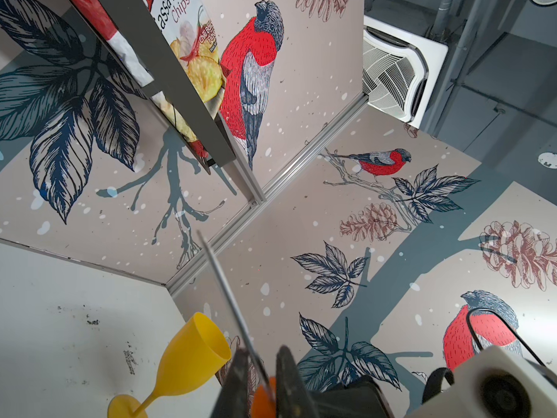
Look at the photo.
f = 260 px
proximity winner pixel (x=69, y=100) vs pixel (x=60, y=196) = Pixel (x=69, y=100).
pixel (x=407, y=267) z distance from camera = 74 centimetres.
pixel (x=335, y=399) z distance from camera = 13 centimetres.
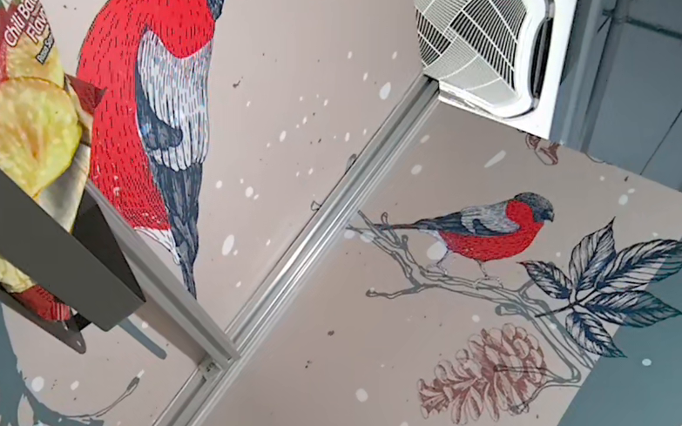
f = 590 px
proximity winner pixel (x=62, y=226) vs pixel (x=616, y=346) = Pixel (x=62, y=226).
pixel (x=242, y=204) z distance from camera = 76 centimetres.
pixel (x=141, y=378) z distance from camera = 73 centimetres.
